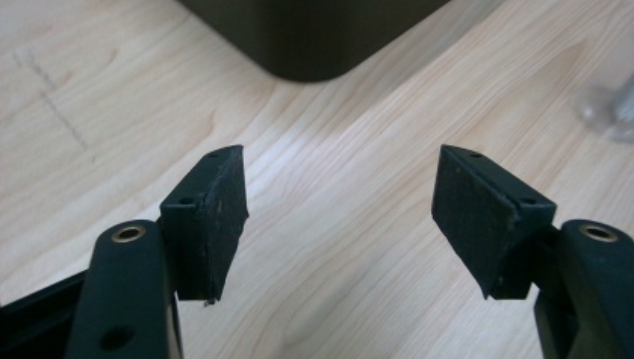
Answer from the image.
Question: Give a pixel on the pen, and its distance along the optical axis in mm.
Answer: Not in frame.

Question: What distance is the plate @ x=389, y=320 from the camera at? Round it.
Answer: No plate visible.

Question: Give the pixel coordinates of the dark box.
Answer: x=313, y=35

